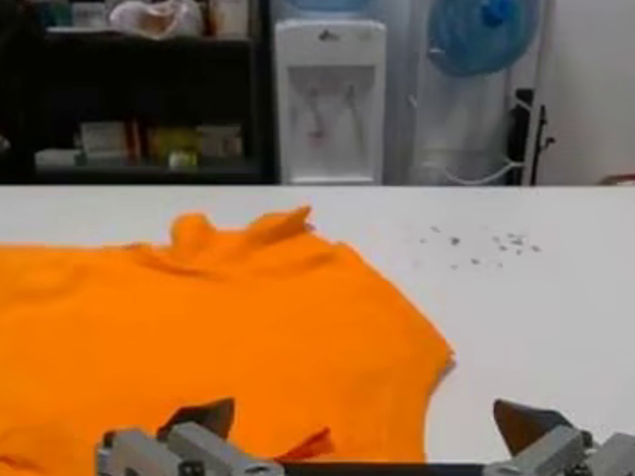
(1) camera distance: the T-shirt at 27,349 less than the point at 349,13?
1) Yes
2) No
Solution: 1)
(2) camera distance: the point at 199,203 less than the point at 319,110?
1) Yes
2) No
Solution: 1)
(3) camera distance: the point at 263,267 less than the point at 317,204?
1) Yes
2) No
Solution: 1)
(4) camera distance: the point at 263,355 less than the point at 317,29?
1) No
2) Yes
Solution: 2)
